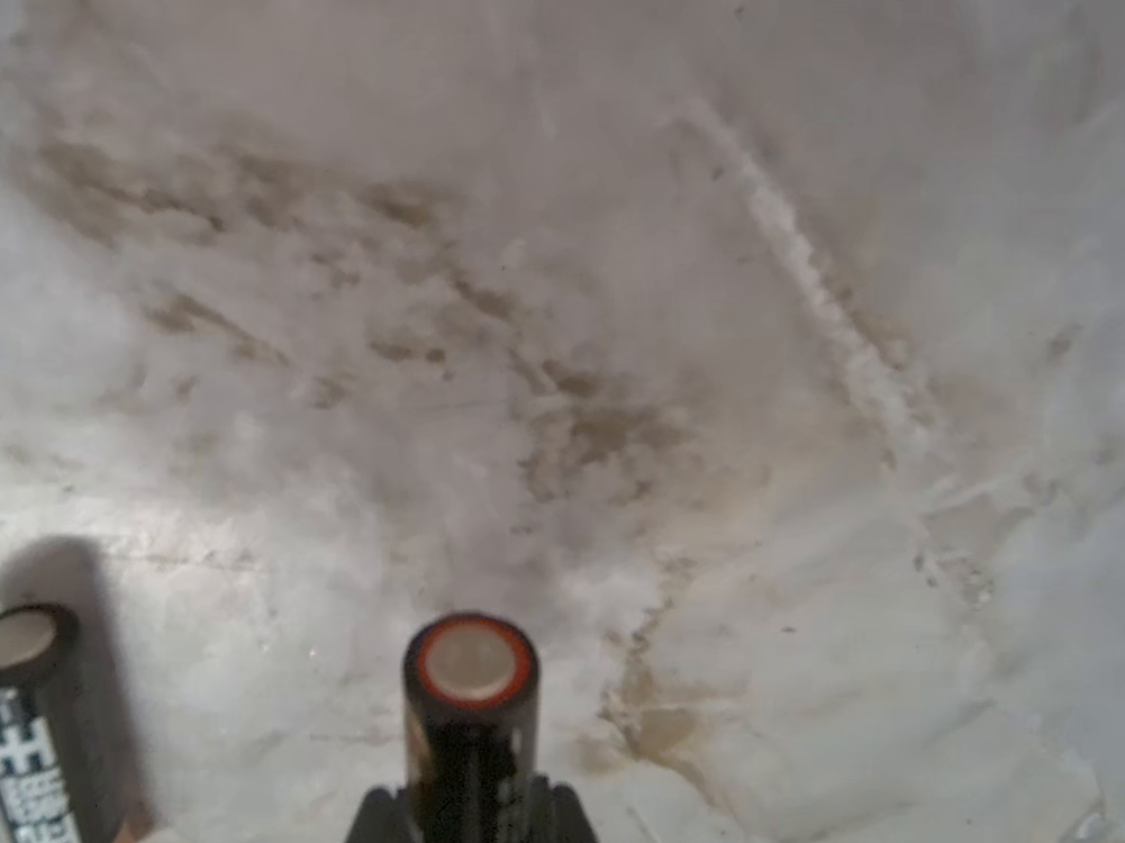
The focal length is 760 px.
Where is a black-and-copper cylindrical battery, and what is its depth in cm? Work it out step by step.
Location: (470, 656)
Endpoints: (411, 817), (525, 817)
Span in the image = 525 - 411 = 114 px
Real span: about 1.1 cm
Distance from the camera = focal length * real span / span in the image = 760 * 1.1 / 114 = 7.3 cm
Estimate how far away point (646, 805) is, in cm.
14.4
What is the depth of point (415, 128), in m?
0.085
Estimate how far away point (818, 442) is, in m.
0.116
